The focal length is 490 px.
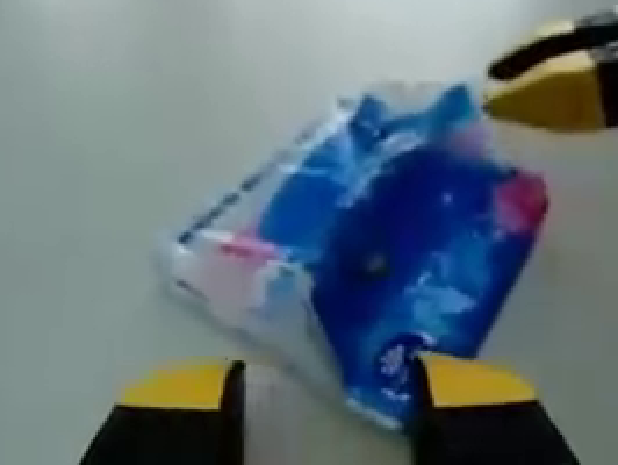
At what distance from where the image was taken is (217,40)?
28.9 centimetres

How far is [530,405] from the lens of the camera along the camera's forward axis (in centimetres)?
9.4

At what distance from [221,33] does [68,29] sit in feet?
0.365

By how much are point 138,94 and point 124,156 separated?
5.2 cm

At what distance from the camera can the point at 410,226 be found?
18.2cm

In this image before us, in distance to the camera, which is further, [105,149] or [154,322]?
[105,149]

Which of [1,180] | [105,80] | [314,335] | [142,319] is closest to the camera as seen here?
[314,335]

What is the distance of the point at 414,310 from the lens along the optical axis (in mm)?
163

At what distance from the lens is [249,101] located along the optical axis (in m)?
0.249

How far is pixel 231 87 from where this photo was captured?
25.7cm

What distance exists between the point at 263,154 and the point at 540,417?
168mm

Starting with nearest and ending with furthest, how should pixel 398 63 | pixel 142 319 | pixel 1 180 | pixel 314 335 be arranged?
pixel 314 335 → pixel 142 319 → pixel 1 180 → pixel 398 63

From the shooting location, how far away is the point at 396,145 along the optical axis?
0.187m

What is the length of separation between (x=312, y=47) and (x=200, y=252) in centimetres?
17.5

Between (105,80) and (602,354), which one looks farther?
(105,80)

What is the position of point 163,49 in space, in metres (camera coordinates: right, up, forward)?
(-0.090, 0.110, 0.279)

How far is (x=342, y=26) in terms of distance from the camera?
12.44 inches

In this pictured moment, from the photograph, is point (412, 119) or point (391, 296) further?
point (412, 119)

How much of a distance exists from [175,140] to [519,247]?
0.524ft

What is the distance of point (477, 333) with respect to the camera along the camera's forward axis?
16.1cm

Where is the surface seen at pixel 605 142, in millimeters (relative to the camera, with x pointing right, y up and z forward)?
(177, 47, 254)

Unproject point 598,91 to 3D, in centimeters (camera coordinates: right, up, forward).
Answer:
(10.5, 4.7, 15.1)

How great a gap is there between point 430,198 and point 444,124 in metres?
0.034
